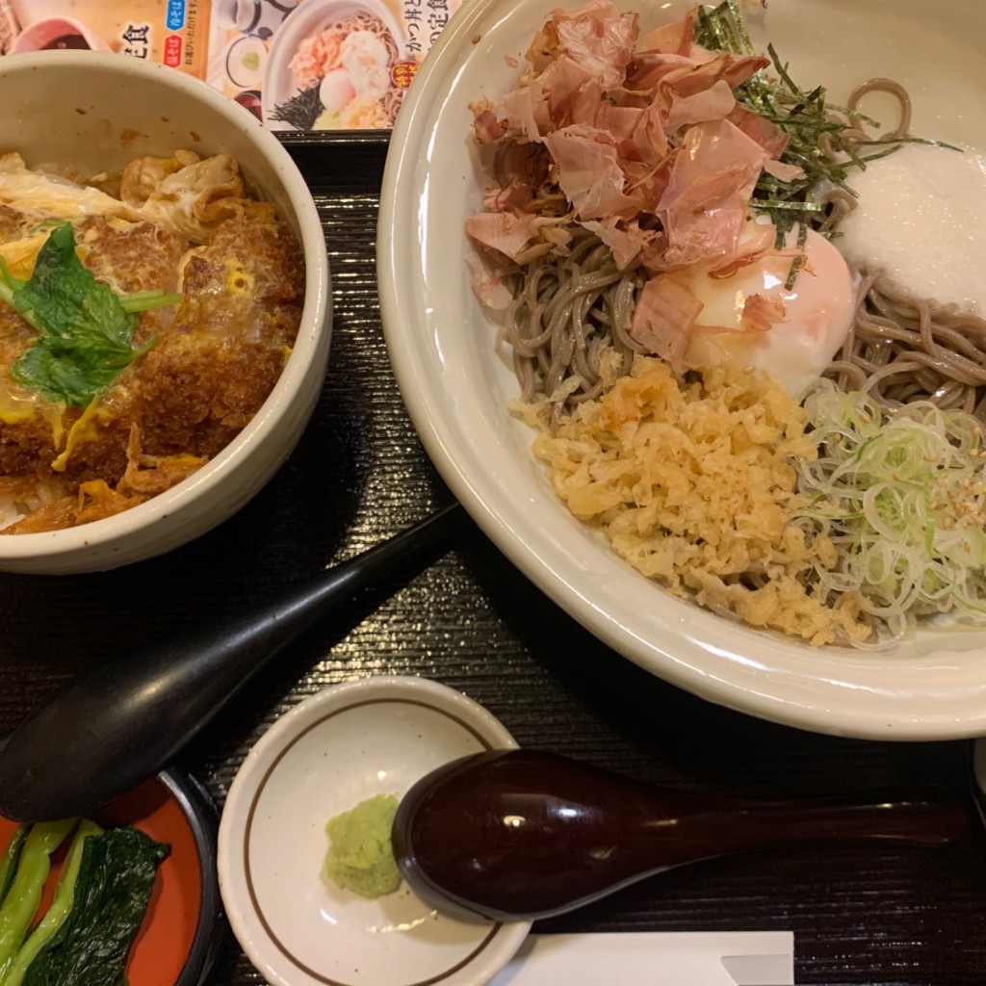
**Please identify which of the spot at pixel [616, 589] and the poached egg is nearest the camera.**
The spot at pixel [616, 589]

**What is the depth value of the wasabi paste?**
About 29.3 centimetres

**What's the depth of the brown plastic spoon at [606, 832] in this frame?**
About 28.7 centimetres

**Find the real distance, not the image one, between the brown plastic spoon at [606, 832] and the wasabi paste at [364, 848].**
About 6.8 centimetres

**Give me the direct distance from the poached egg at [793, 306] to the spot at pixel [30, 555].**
About 21.8 centimetres

